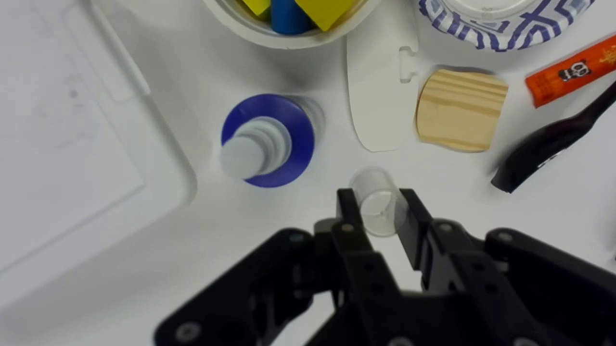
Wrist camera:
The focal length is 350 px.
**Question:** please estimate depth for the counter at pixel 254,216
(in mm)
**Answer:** 348 millimeters

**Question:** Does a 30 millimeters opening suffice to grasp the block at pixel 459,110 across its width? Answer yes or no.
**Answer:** No

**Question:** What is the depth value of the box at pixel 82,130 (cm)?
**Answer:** 21.6 centimeters

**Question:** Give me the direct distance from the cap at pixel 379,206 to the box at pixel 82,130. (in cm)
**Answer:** 18.4 centimeters

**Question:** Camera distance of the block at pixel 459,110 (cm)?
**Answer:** 30.7 centimeters

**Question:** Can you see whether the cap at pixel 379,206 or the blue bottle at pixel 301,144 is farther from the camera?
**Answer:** The blue bottle

